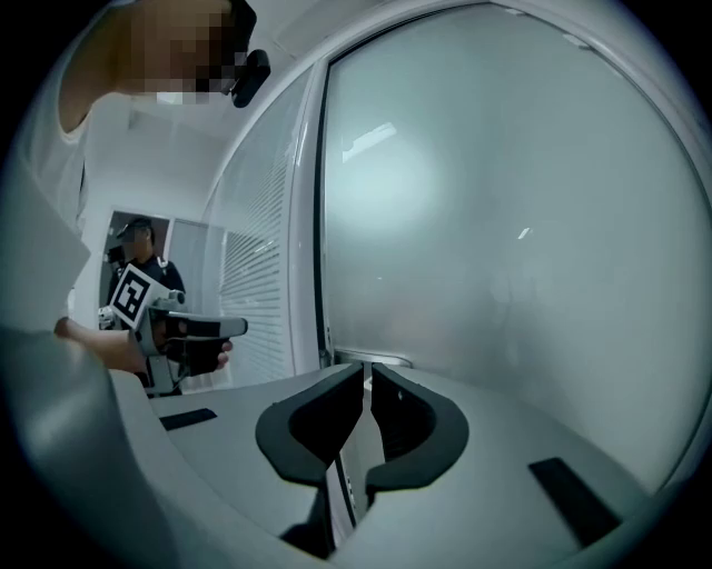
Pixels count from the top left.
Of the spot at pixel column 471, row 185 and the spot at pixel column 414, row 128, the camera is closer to the spot at pixel column 471, row 185.
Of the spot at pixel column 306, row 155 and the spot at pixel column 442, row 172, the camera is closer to the spot at pixel column 442, row 172.
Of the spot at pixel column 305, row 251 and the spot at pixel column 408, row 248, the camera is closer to the spot at pixel column 408, row 248.
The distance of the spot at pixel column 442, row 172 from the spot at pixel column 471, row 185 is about 5.1 cm.
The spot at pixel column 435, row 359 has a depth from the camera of 21.9 cm.
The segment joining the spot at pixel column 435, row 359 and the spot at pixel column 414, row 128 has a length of 41.6 cm.
